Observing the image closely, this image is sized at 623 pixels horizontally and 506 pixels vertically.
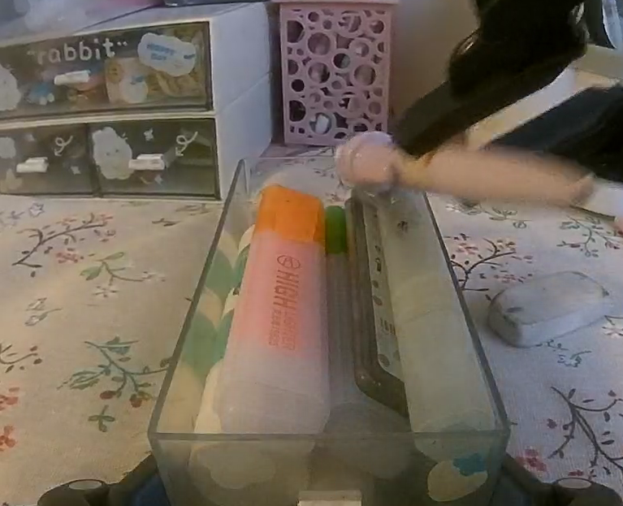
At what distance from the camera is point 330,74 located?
0.37 metres

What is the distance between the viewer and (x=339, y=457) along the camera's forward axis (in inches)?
4.10

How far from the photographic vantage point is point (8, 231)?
0.29 m

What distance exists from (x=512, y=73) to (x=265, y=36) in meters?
0.26

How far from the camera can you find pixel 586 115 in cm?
13.0

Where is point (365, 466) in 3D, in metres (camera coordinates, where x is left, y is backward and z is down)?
(-0.010, -0.105, 0.039)

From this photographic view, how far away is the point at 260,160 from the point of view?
0.37 metres

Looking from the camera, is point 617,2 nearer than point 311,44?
Yes

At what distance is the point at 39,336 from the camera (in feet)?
0.69

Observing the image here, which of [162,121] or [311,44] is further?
[311,44]

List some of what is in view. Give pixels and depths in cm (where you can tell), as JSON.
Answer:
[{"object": "tray", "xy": [327, 483], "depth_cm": 10.7}, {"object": "pen", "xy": [465, 171], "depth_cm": 14.5}, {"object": "orange highlighter", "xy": [283, 313]}]

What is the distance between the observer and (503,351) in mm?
202

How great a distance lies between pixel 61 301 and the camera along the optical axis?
23.0 cm

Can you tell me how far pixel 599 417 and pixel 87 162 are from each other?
27.6 centimetres

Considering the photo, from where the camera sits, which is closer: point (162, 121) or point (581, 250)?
point (581, 250)

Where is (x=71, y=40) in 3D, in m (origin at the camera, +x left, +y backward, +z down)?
(0.123, -0.282, -0.111)

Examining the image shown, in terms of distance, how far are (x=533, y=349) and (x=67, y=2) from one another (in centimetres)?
26.9

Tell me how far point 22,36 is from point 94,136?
7.0 centimetres
